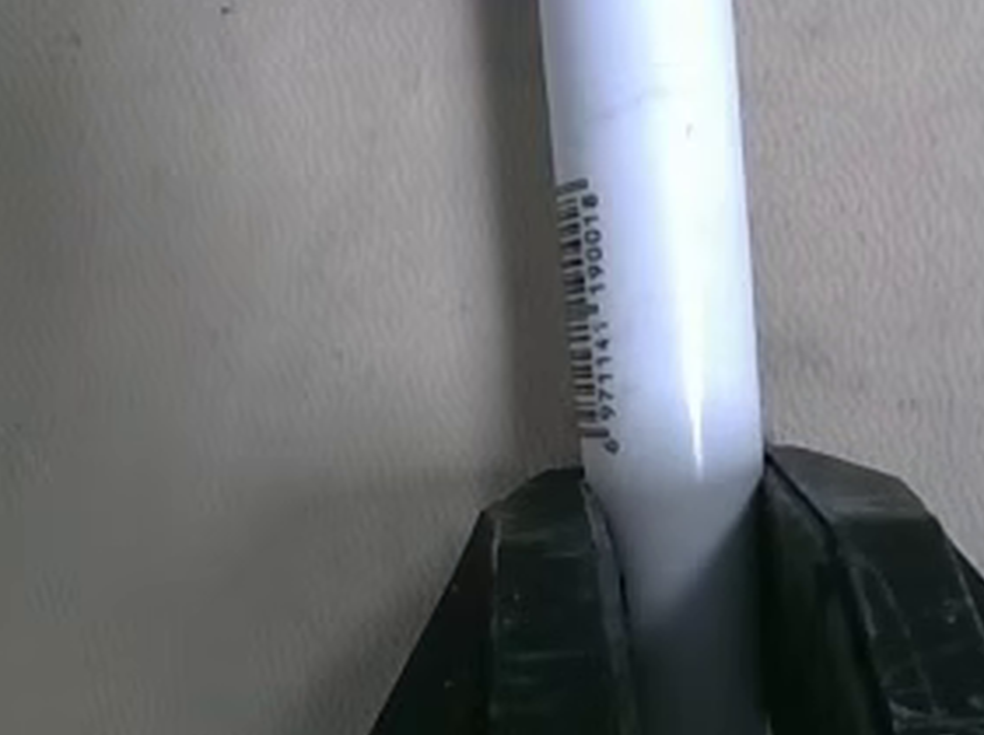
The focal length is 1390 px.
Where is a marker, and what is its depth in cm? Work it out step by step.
Pixel: (642, 173)
Edges: (589, 487), (760, 474)
Span in pixels = √((760 - 589)² + (487 - 474)²) = 171 px
Physical span ≈ 1.1 cm
Depth = focal length · physical span / span in pixels = 1390 · 1.1 / 171 = 8.9 cm
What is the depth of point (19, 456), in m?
0.11
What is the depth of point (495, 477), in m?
0.11
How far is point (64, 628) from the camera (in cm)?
10.9
